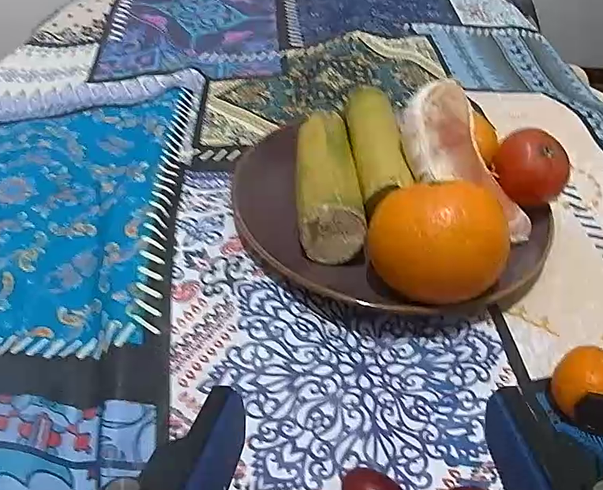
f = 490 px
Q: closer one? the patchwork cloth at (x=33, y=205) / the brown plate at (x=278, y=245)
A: brown plate
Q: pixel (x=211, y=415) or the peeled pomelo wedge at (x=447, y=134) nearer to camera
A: pixel (x=211, y=415)
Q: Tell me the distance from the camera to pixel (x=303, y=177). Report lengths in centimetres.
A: 26.4
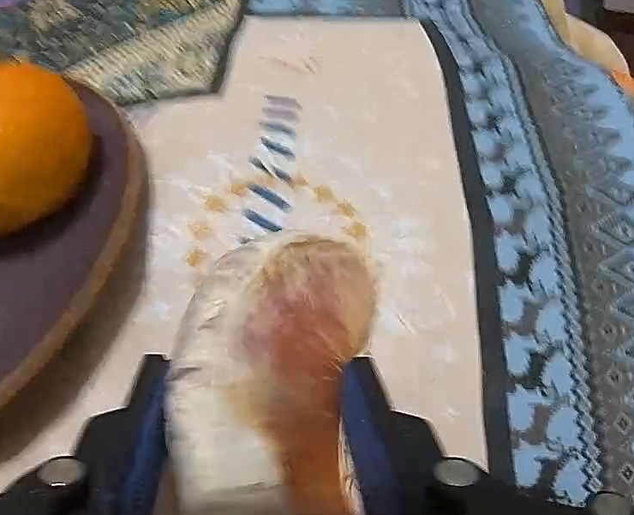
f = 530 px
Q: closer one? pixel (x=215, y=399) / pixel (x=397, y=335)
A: pixel (x=215, y=399)
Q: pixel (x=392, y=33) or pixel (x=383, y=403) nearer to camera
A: pixel (x=383, y=403)
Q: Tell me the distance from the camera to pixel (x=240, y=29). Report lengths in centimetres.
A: 24.2
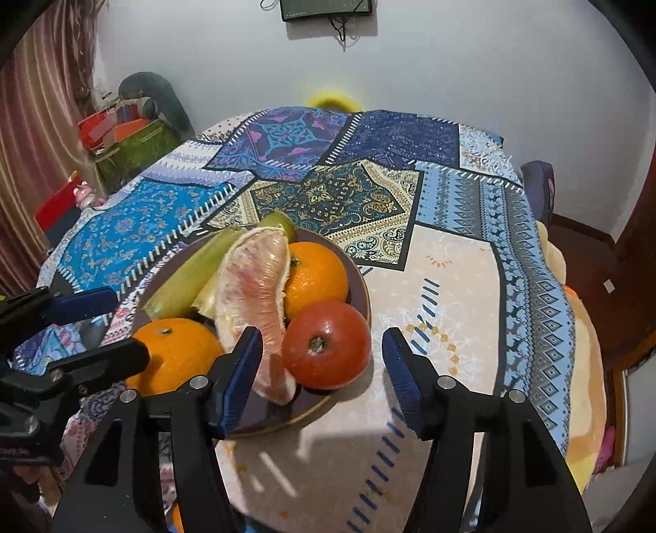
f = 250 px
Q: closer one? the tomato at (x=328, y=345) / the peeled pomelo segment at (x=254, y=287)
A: tomato
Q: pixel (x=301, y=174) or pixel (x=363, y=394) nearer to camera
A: pixel (x=363, y=394)
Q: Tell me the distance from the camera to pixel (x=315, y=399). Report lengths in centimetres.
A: 13.3
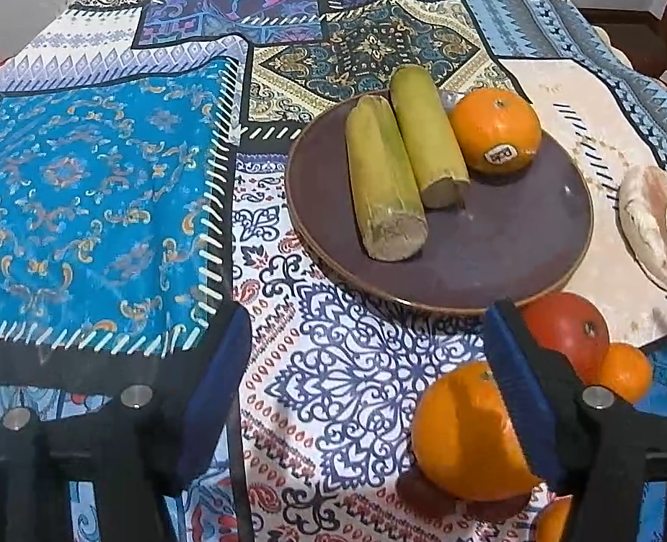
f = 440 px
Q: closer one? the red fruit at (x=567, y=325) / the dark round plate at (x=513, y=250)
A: red fruit
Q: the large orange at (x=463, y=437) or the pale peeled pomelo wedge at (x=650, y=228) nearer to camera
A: large orange
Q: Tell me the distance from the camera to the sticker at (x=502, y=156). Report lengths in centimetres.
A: 25.4
